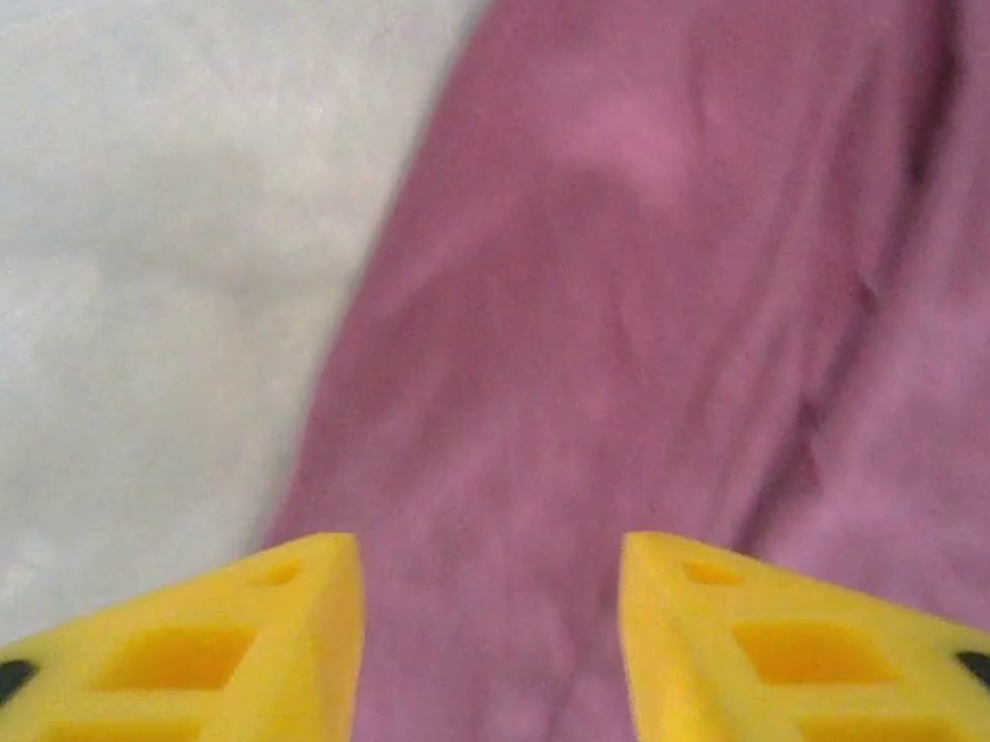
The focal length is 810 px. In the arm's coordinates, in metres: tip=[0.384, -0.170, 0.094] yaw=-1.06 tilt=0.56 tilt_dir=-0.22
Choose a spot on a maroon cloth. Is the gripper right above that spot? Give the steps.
Maroon cloth: at (763, 259)
Where the gripper would land: (346, 433)
Offset right in the picture ≈ 0.102 m
Offset up in the picture ≈ 0.032 m
Picture right, in the arm's axes = (cos(yaw), sin(yaw)) = (cos(-1.06), sin(-1.06)) = (0.489, -0.872)
Picture up, in the arm's axes = (-sin(yaw), cos(yaw)) = (0.872, 0.489)
Move = offset right × picture right + offset up × picture up = 0.102 × (0.489, -0.872) + 0.032 × (0.872, 0.489) = (0.078, -0.073) m
New position = tip + move = (0.384, -0.170) + (0.078, -0.073) = (0.462, -0.243) m
Length of the move = √(0.078² + (-0.073)²) = 0.107 m
Lined up (within 0.02 m)? 0.107 ≥ 0.02, so no
